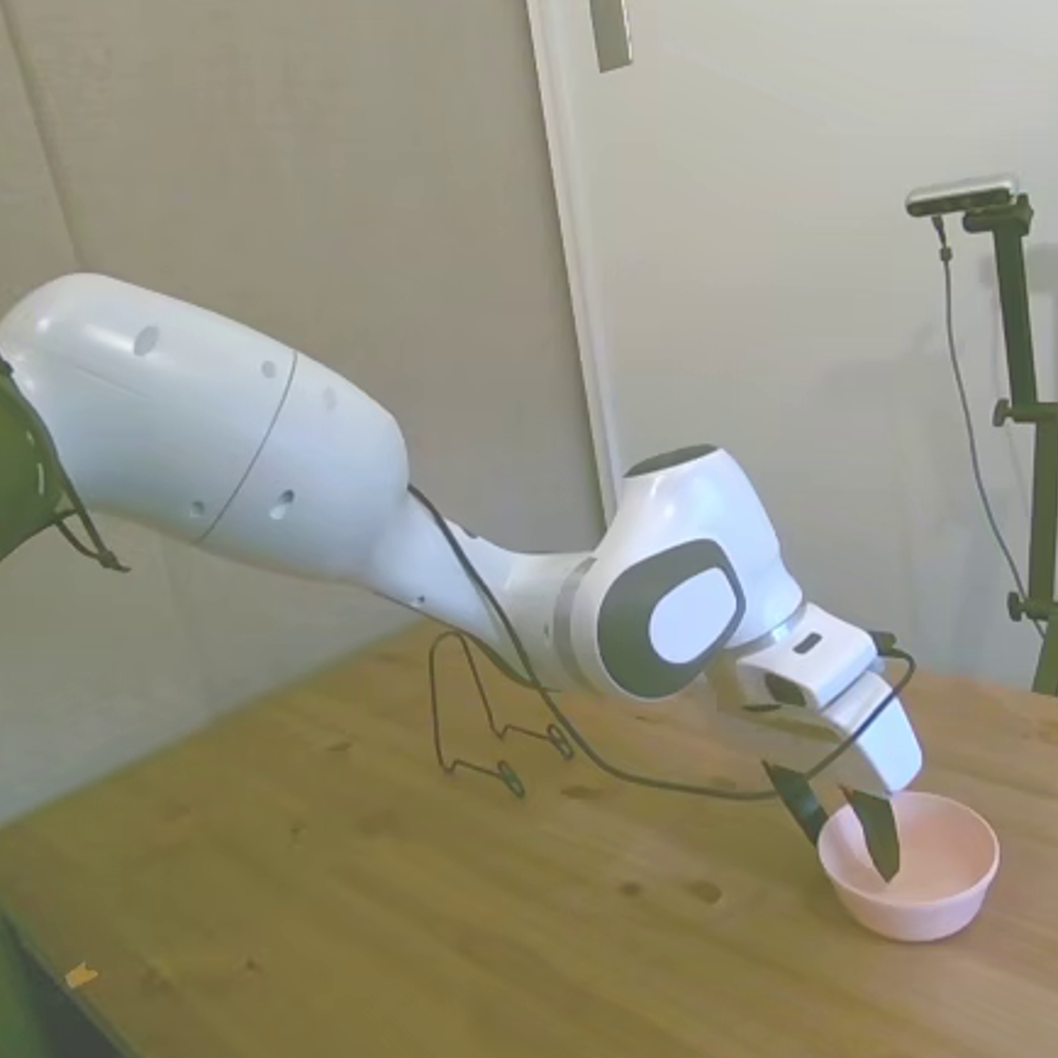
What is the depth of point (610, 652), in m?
0.559
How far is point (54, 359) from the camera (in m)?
0.395
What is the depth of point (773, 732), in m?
0.693
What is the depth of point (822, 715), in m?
0.612
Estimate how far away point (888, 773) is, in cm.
60.5
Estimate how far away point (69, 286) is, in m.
0.412
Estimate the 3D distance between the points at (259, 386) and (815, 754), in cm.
43.6
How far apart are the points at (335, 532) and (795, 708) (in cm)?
32.4
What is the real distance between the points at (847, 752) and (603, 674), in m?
0.179
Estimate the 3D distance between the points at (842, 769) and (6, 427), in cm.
51.2
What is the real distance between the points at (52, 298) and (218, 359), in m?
0.068
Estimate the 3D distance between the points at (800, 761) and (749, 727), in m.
0.051
